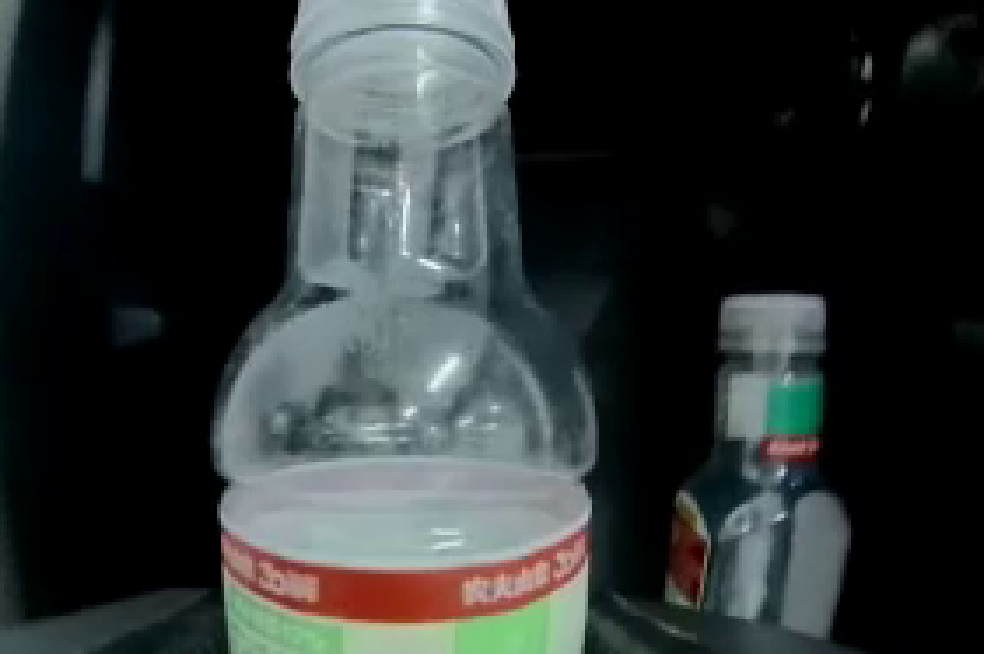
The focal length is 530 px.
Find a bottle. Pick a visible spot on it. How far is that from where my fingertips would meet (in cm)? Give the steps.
Where the fingertips would meet: pixel (383, 594), depth ≈ 10.7 cm
Bottle: pixel (404, 417), depth ≈ 6.4 cm
Ahead = object depth - fingertip depth = 6.4 - 10.7 = -4.3 cm
Right of the fingertips ≈ 0.6 cm
Down from the fingertips ≈ -4.4 cm
Distance = sqrt(ahead^2 + right^2 + down^2) = sqrt((-4.3)^2 + 0.6^2 + (-4.4)^2) = 6.2 cm
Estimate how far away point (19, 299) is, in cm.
14.4
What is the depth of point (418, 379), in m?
0.07
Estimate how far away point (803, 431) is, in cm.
16.5
